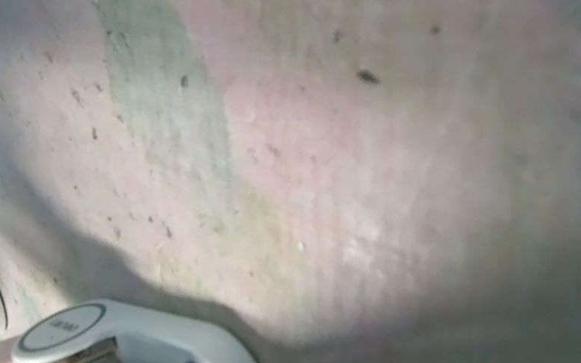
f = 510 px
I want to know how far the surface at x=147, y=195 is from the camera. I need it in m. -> 0.108
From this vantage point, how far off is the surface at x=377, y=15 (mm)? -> 64
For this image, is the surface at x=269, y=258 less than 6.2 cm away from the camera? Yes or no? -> no
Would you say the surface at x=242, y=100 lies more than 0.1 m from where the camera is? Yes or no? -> no
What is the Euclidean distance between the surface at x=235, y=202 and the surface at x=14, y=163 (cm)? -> 9.7
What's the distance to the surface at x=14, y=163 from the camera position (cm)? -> 15.0
